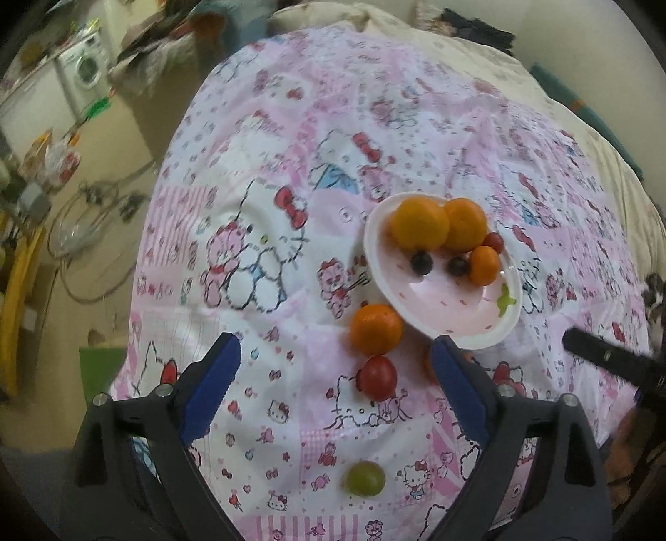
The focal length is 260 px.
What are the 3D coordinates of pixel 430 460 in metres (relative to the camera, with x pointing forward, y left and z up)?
(0.166, -0.084, -0.171)

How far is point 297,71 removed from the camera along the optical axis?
355 millimetres

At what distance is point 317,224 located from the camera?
25.3cm

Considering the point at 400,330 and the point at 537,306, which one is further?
the point at 537,306

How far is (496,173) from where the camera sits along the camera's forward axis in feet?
1.20

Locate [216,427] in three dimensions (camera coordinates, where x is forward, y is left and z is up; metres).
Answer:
(0.151, 0.088, -0.120)

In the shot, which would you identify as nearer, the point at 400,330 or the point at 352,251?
the point at 400,330

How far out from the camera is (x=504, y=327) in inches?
8.43

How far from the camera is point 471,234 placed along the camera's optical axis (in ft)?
0.83

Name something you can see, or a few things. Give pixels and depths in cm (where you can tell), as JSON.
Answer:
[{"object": "green grape", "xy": [365, 478], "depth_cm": 14.3}, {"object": "red tomato", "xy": [378, 376], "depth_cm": 18.8}, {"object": "cloth", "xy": [291, 166], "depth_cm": 27.2}, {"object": "pink plate", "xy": [453, 310], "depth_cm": 24.3}, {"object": "washing machine", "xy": [83, 70]}]

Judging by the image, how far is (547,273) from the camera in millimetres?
278

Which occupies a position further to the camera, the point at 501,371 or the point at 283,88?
the point at 283,88

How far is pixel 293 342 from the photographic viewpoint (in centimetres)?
19.4

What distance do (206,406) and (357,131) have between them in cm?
37.5

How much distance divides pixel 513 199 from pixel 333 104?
34.1 cm

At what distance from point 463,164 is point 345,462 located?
42.3cm

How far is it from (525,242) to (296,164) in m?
0.33

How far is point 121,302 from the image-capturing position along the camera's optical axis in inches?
25.12
